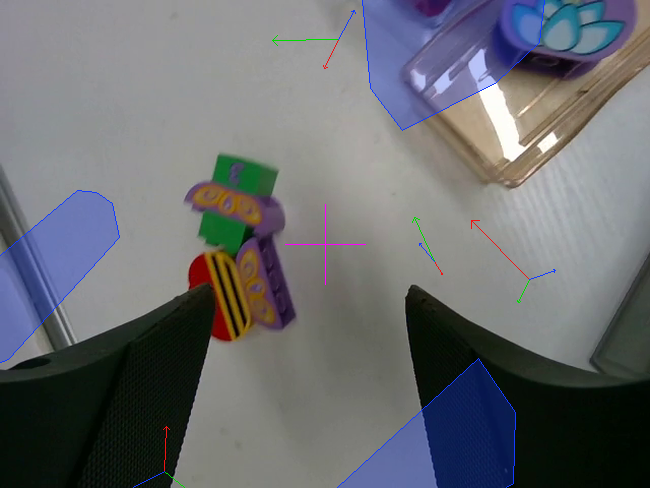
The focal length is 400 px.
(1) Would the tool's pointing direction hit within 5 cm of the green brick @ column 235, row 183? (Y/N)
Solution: N.
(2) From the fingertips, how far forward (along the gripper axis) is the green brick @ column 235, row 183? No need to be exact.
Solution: Close to 11 cm.
